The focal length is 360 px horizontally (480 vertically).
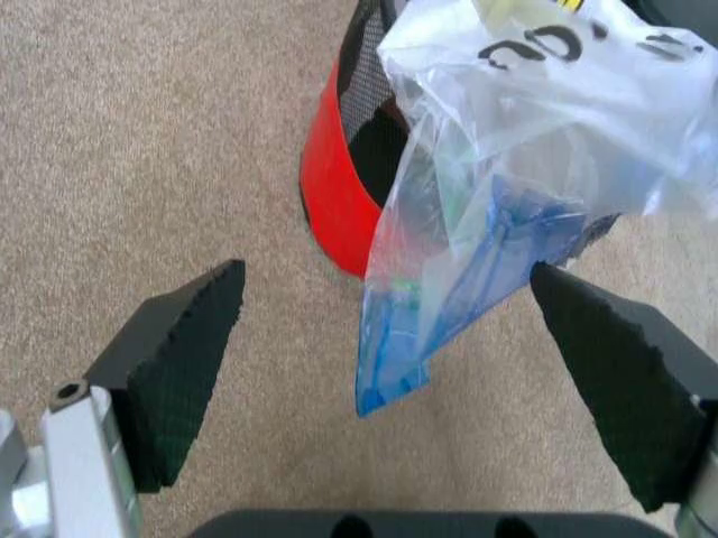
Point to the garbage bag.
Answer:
(494, 247)

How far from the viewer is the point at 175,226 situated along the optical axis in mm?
389

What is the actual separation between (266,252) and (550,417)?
0.467 metres

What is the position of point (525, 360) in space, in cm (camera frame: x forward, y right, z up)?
(56.3, 26.0, -10.3)

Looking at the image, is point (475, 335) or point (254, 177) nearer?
point (254, 177)

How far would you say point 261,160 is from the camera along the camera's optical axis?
0.441 meters

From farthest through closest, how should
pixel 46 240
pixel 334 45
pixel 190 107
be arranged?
pixel 334 45 > pixel 190 107 > pixel 46 240

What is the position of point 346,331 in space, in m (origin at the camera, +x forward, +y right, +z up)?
(0.450, -0.014, -0.055)

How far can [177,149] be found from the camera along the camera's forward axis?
402 millimetres

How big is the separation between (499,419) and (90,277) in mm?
519

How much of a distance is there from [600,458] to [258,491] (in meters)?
0.544

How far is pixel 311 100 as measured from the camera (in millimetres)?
483

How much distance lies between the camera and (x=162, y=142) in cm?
39.7

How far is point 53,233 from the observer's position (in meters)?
0.342

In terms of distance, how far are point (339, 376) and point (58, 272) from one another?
29.2cm

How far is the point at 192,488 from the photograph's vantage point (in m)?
0.351

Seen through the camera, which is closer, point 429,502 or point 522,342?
point 429,502

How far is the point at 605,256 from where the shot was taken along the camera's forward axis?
70.1 centimetres
